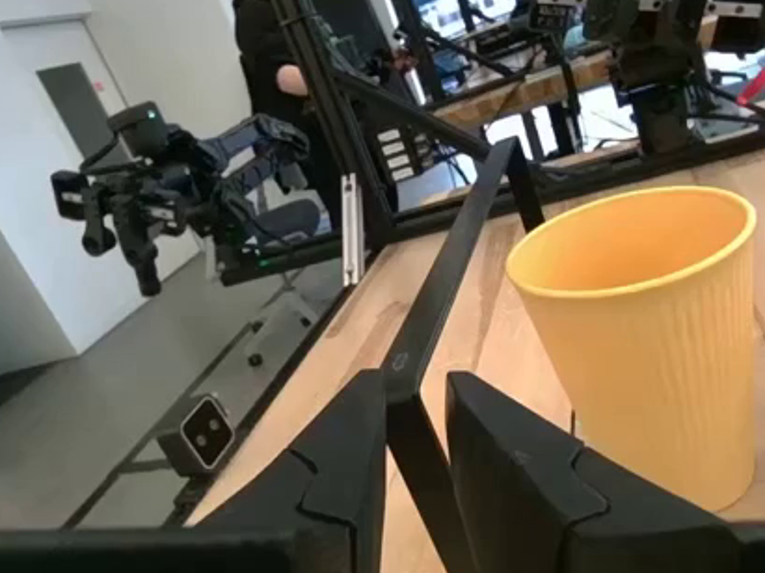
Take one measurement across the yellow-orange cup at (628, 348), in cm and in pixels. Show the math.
True span ≈ 6.6 cm
Endpoints: (544, 348), (754, 348)
Span in pixels = 754 - 544 = 210 px
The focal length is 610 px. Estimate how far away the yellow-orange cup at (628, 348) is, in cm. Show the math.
Depth = focal length * true span / span in pixels = 610 * 6.6 / 210 = 19.2 cm
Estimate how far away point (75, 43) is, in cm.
423.5
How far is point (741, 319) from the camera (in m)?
0.187
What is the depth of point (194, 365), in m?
2.990
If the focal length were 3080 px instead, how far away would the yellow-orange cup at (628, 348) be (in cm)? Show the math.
Depth = focal length * true span / span in pixels = 3080 * 6.6 / 210 = 96.8 cm
